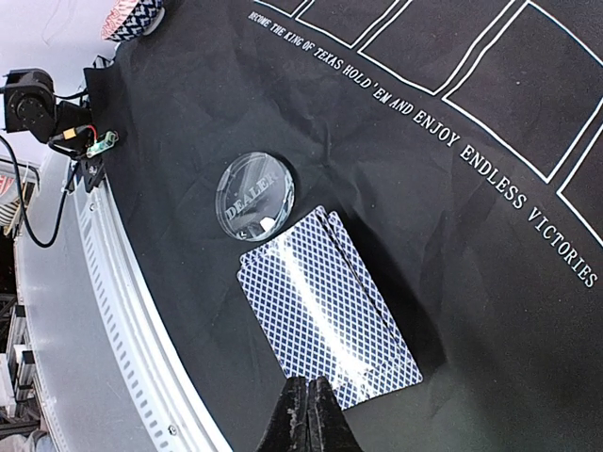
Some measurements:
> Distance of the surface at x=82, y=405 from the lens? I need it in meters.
About 0.321 m from the camera.
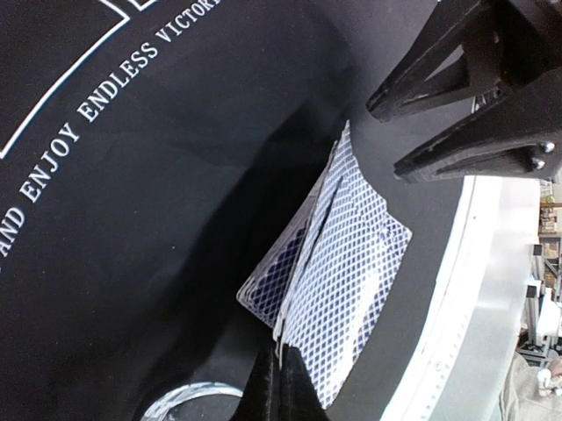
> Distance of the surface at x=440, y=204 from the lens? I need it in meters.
About 0.215 m from the camera.
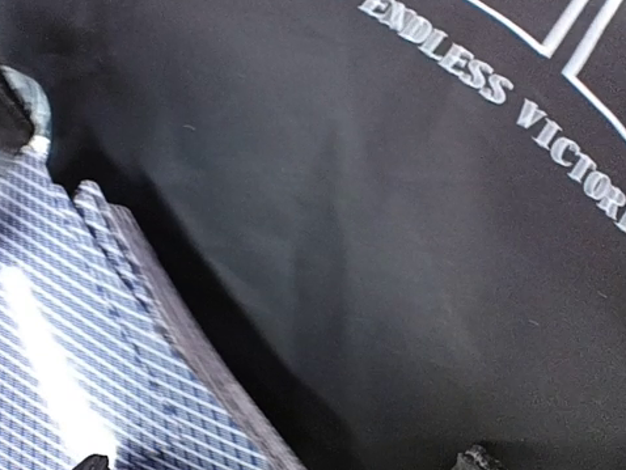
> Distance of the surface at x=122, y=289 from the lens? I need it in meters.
About 0.089 m from the camera.
